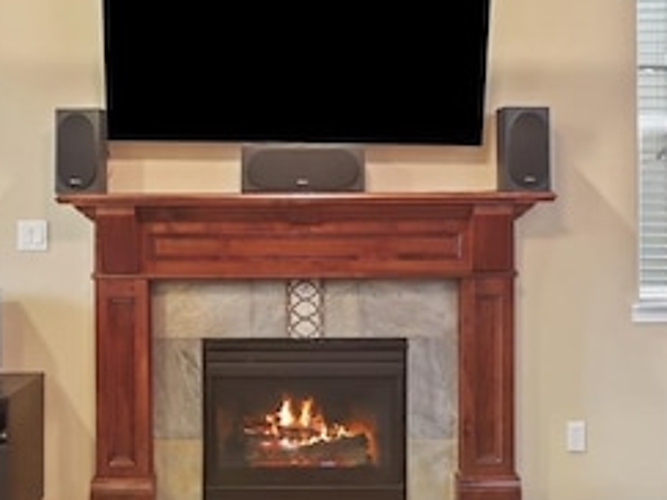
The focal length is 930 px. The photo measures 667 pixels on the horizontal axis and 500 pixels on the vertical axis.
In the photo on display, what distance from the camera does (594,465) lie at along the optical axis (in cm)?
385

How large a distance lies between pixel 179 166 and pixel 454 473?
1639mm

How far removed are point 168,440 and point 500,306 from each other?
141 cm

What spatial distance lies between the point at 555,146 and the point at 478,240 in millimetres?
547

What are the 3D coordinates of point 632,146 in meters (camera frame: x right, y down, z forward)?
(1.22, -0.43, 3.80)

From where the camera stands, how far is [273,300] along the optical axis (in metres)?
3.71

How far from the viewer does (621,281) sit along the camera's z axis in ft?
12.6

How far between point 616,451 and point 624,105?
4.61 feet

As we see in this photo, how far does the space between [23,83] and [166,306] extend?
1075mm

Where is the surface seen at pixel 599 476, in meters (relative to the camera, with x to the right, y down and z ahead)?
(1.07, 0.91, 3.85)

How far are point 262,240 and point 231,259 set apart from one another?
14cm

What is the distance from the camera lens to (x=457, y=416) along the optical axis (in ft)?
12.3

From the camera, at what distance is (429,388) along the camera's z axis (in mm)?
3758

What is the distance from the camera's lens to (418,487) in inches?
148

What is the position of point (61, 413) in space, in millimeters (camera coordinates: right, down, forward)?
(-1097, 653, 3762)

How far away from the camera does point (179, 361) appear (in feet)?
12.2

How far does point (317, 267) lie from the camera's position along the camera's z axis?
3.61 metres

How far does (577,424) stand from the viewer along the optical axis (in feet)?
12.6
